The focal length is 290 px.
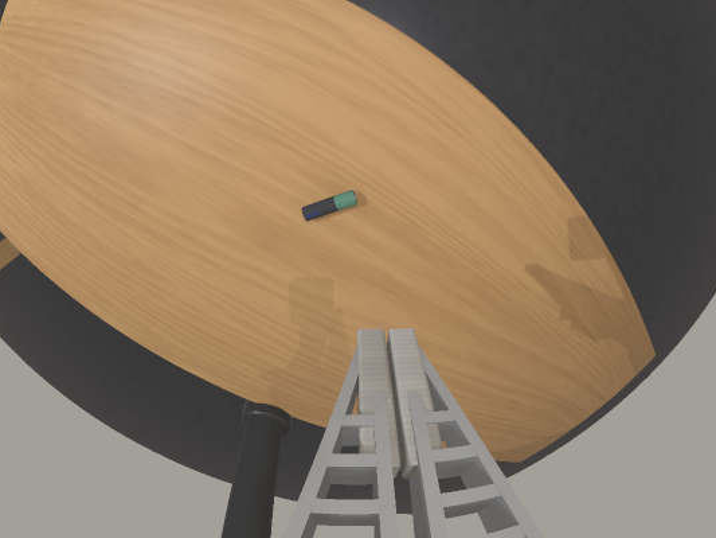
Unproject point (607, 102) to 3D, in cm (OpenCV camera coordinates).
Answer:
(123.1, -81.1, 87.0)

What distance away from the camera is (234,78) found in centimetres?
20.1

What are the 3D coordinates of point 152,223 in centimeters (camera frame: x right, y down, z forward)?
(-23.3, -5.1, 26.7)

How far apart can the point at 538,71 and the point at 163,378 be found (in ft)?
9.79

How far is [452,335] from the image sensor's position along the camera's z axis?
0.36 meters

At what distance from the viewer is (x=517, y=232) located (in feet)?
0.93

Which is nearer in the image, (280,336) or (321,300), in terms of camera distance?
(321,300)

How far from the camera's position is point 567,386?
1.496 ft

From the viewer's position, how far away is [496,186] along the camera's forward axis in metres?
0.26

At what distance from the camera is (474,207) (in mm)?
269

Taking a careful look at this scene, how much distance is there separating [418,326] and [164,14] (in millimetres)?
451

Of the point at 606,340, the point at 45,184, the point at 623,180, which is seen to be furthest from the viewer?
the point at 623,180

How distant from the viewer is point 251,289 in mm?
314

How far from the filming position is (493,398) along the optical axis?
1.461 feet

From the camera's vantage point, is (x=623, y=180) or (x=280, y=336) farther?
(x=623, y=180)

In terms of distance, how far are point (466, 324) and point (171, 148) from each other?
0.40m

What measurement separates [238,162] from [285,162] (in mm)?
46
